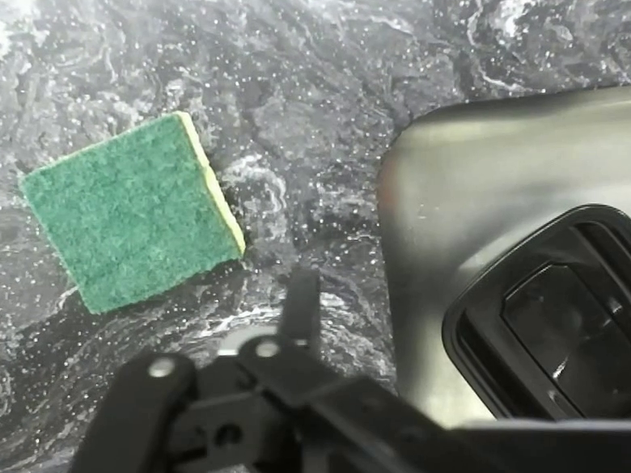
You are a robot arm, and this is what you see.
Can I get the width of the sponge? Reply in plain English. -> 0.078 meters
